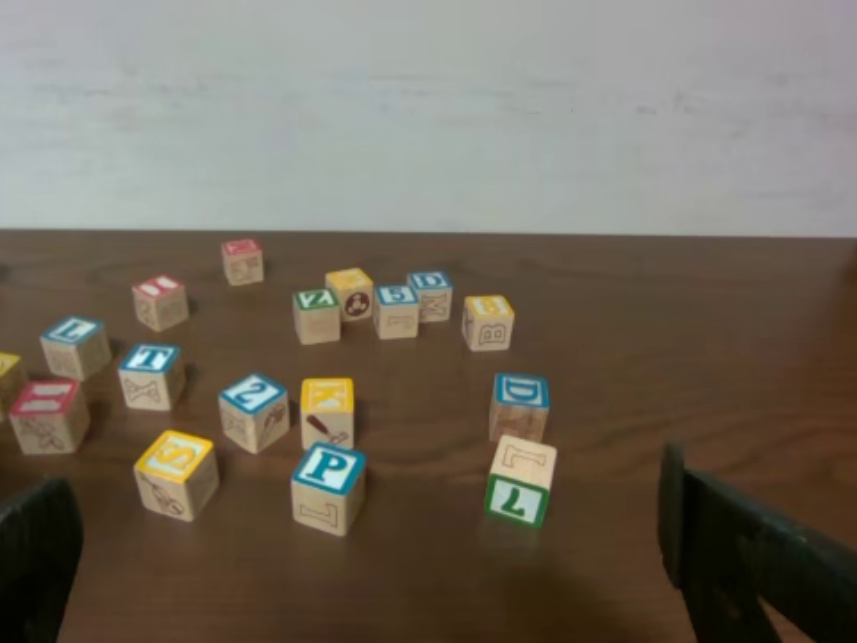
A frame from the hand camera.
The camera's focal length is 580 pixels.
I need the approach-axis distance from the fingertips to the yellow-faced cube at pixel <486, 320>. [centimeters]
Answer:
31.7 cm.
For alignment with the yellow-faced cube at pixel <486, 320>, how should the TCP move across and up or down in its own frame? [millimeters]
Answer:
88 mm to the right / 107 mm down.
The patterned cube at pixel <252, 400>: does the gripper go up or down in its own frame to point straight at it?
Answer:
Down.
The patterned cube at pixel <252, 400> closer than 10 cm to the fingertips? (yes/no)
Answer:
No.
